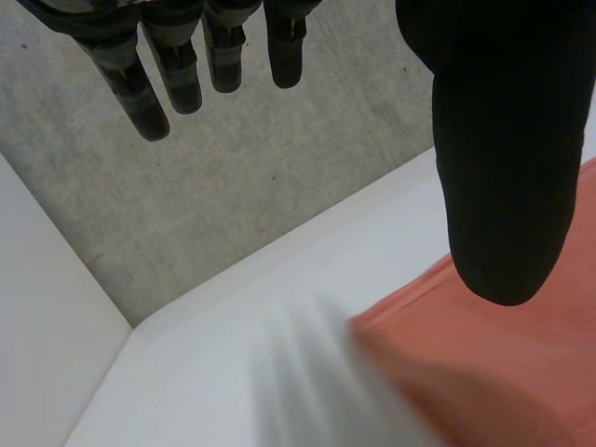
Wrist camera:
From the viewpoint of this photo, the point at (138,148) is 615 mm away.
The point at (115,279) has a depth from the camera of 647 mm.
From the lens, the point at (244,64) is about 620 mm away.
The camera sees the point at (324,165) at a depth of 673 mm.
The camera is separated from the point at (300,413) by 243 mm.
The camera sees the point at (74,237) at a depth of 623 mm.
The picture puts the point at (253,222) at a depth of 670 mm.
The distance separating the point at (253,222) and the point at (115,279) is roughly 266 mm.
